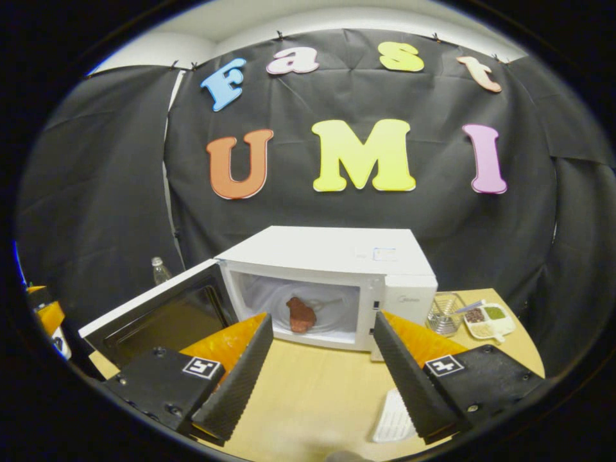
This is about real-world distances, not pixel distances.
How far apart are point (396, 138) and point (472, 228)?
458 mm

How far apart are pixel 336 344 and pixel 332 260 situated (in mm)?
218

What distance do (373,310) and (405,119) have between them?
70.8 centimetres

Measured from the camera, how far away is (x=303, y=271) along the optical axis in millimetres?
335

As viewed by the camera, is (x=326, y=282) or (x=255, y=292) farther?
(x=255, y=292)

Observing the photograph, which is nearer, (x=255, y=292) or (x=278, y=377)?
(x=278, y=377)

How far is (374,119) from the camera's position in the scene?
61.0 centimetres

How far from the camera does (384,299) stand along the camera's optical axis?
271mm

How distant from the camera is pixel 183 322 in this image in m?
0.28

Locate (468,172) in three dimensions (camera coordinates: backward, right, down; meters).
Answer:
(-0.527, 0.560, -0.238)

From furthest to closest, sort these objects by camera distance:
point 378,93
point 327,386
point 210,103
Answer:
1. point 210,103
2. point 378,93
3. point 327,386

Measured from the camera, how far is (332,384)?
286 millimetres

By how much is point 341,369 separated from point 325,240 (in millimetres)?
335

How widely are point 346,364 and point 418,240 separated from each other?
51.5 cm

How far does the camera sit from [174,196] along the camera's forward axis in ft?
2.94

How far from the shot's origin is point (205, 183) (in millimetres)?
825

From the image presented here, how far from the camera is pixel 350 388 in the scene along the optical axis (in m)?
0.27

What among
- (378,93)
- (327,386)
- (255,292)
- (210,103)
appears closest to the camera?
(327,386)

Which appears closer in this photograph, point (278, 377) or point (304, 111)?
point (278, 377)

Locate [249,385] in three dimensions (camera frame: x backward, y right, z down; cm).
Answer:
(-7.5, -3.3, 9.2)

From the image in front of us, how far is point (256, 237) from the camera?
0.55 m

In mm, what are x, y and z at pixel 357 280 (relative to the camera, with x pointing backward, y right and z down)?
(-306, 77, 88)

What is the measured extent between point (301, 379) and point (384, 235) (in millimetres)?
425
